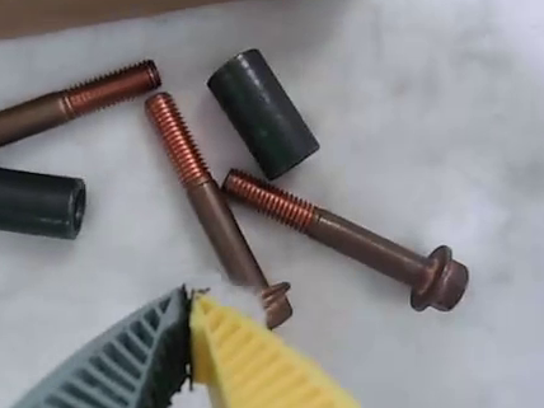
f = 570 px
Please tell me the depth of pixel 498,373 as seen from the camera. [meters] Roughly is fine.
Approximately 0.19 meters.
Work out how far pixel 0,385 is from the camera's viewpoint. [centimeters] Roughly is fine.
Its depth is about 17 centimeters.
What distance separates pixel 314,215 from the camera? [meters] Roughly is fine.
Somewhere near 0.17 meters.
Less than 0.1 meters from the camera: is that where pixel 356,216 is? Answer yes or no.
no
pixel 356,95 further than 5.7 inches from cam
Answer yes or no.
yes
